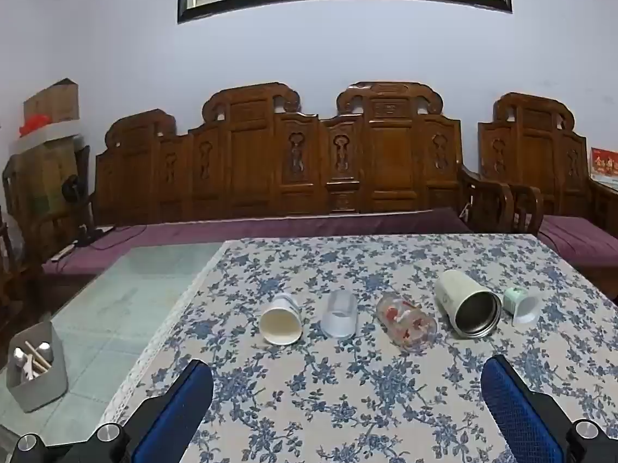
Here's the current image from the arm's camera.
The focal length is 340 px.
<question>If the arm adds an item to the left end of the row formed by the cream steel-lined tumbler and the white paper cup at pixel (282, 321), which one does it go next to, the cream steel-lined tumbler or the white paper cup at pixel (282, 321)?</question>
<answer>the white paper cup</answer>
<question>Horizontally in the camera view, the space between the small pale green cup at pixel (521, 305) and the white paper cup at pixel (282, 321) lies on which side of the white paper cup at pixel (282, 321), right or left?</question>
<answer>right</answer>
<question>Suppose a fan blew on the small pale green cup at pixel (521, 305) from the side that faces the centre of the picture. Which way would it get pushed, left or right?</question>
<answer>right</answer>
